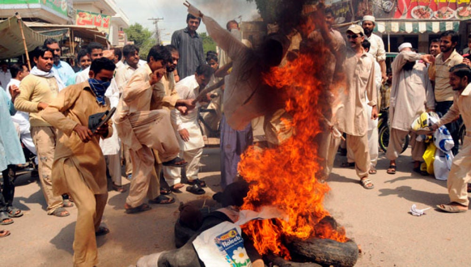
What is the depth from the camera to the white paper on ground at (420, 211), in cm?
494.1
